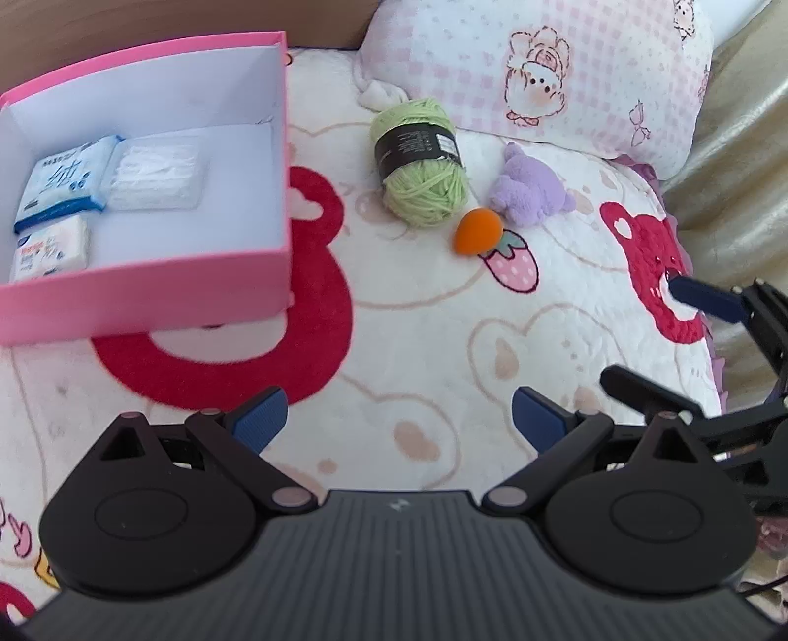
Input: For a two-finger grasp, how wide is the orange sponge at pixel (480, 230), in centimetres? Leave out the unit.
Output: 3.9
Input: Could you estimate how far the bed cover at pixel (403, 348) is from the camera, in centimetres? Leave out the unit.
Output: 28.4
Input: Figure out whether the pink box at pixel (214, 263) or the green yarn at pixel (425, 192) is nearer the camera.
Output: pink box
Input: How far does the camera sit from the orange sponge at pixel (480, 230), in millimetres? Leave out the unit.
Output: 317
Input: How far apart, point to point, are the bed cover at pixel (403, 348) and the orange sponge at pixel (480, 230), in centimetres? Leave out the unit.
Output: 12.5
